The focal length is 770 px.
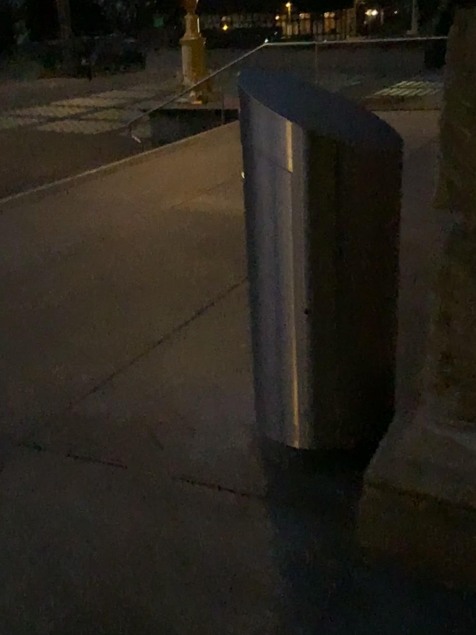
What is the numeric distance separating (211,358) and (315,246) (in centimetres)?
128

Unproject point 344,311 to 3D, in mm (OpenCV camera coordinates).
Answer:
(335, -19, 2409)

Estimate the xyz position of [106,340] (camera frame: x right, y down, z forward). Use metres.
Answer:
(-0.63, 0.11, 3.70)

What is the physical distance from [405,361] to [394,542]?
0.57m

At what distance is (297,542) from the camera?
2.24 m

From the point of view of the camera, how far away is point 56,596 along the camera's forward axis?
6.80 feet

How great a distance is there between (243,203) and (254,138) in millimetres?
200

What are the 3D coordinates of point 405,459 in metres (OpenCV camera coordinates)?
(0.46, 0.39, 2.08)

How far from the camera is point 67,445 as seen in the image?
2819mm

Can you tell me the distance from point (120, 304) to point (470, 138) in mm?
2640

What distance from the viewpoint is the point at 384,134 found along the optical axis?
7.63 ft

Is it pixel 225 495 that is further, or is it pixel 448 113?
pixel 225 495

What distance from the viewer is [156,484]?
8.37 ft

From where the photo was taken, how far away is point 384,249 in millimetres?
2379

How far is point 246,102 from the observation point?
2.33 metres

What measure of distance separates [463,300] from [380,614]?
83 centimetres

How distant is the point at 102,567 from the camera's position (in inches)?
85.5

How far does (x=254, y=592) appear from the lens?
80.9 inches

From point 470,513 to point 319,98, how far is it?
1282 millimetres
